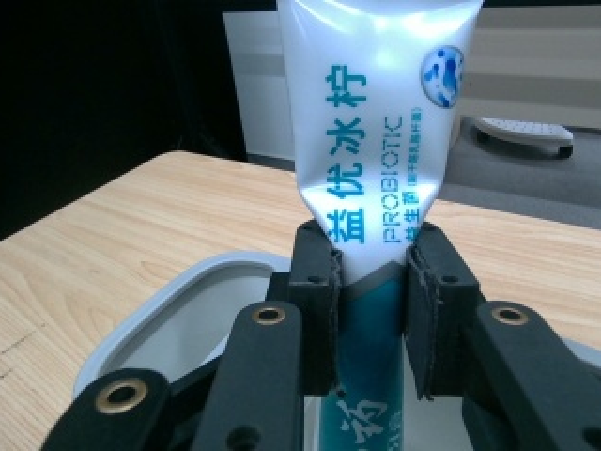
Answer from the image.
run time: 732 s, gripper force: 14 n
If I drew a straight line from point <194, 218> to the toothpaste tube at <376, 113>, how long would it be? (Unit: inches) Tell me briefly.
I get 13 inches.
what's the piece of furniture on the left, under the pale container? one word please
table
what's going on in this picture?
a black gripper is holding a white and teal tube with chinese writing on it, above a pale container on a wooden table.
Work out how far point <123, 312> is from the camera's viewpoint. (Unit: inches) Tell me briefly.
Somewhere near 12 inches.
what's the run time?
732 s
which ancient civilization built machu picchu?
the inca built machu picchu.
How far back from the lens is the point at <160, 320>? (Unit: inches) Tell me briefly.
That's 6 inches.
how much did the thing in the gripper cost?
can't tell from the photo
